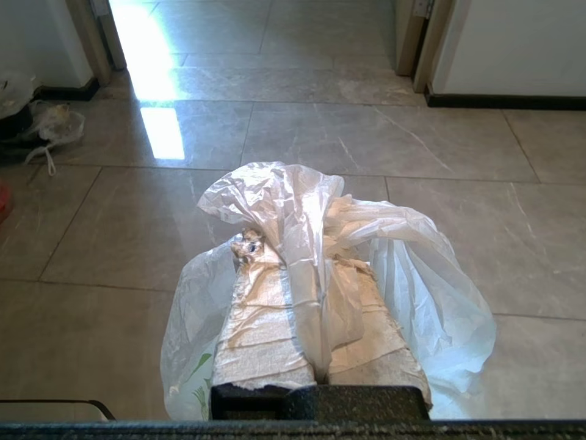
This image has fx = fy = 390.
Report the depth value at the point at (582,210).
Roughly 108 centimeters.
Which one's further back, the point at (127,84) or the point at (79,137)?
The farther one is the point at (127,84).
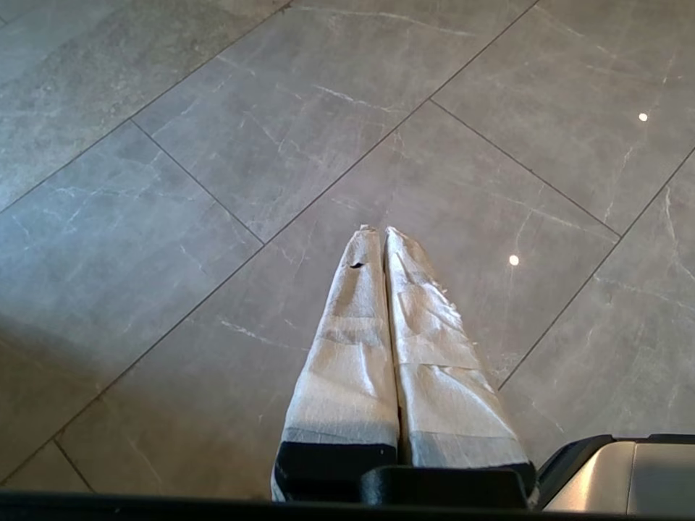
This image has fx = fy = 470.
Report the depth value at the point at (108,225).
Roughly 79 centimeters.
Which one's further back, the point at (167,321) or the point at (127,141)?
The farther one is the point at (127,141).
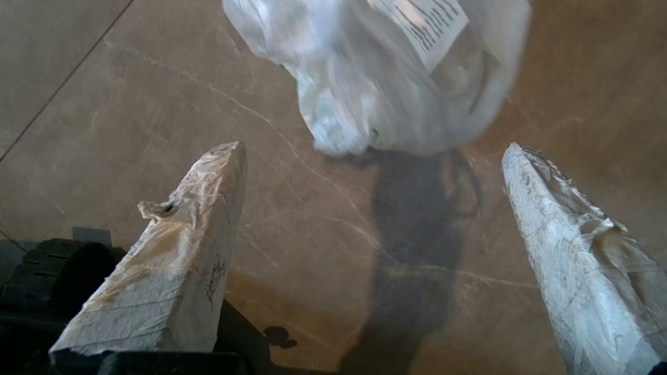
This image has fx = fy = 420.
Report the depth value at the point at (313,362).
Roughly 65 centimeters.
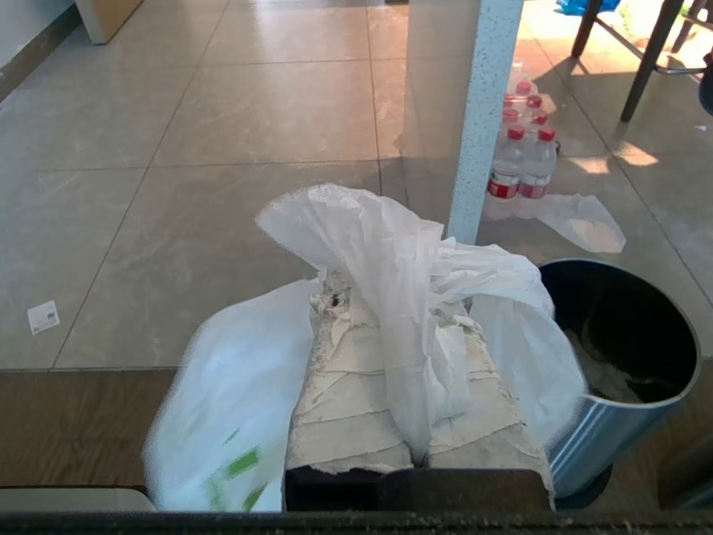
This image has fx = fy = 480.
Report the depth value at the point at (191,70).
Roughly 171 centimeters.
